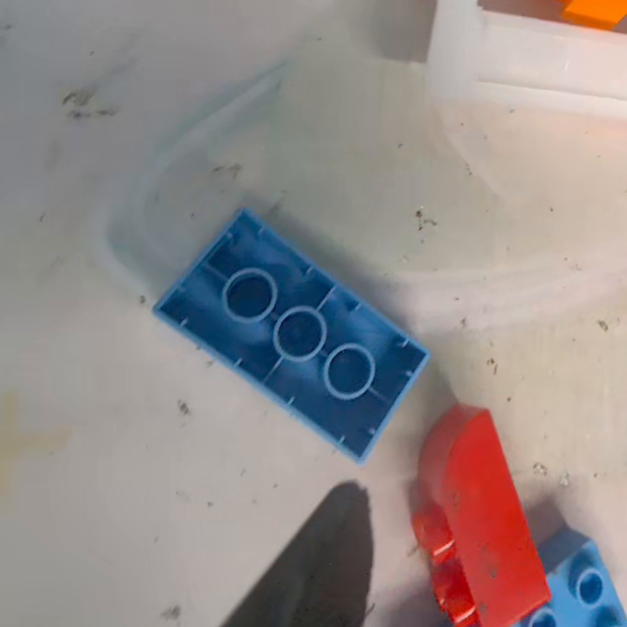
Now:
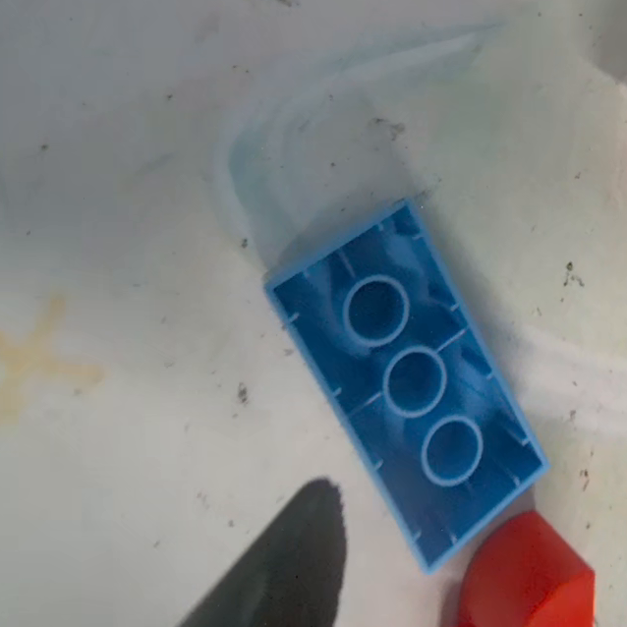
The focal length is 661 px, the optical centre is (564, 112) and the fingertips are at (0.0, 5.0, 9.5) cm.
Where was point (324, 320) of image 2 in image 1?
[218, 322]
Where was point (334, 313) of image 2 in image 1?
[221, 311]
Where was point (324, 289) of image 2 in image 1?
[211, 300]
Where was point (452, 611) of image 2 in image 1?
[419, 505]
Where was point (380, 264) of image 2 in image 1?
[245, 263]
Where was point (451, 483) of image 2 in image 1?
[357, 394]
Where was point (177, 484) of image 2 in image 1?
[155, 490]
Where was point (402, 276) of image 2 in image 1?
[267, 267]
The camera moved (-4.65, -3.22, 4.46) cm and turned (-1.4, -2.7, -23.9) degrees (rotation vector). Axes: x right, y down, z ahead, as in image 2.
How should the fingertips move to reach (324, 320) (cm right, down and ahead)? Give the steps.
Match in image 1: (218, 322)
Lens distortion: small
With the camera's turn undone = (218, 322) rotated by (1.4, 2.7, 23.9) degrees = (208, 153)
Shift in y = 153 − 320 = -167 px
Pixels from centre = 153 − 112 = 41 px
Depth = (focal length × move down − pixels from centre × move ahead) ÷ shift = (661 × (-3.22) − 41 × 4.46) ÷ (-167) = (-2128.42 − 182.86) ÷ (-167) = -2311.28 ÷ (-167) = 13.8 cm
Right of the camera ≈ -5.0 cm
Down from the camera ≈ 4.0 cm
From the fingertips = (right, down, depth) − fingertips = (-5.0, 4.0, 13.8) − (0.0, 5.0, 9.5) = (-5.0, -1.0, 4.3) cm
Between the fingers? no
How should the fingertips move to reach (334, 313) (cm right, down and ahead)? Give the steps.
Match in image 1: (221, 311)
Lens distortion: small
With the camera's turn undone = (221, 311) rotated by (1.4, 2.7, 23.9) degrees = (214, 145)
Shift in y = 145 − 313 = -168 px
Pixels from centre = 145 − 112 = 33 px
Depth = (focal length × move down − pixels from centre × move ahead) ÷ shift = (661 × (-3.22) − 33 × 4.46) ÷ (-168) = (-2128.42 − 147.18) ÷ (-168) = -2275.6 ÷ (-168) = 13.5 cm
Right of the camera ≈ -4.7 cm
Down from the camera ≈ 3.8 cm
From the fingertips = (right, down, depth) − fingertips = (-4.7, 3.8, 13.5) − (0.0, 5.0, 9.5) = (-4.7, -1.2, 4.0) cm
Between the fingers? no
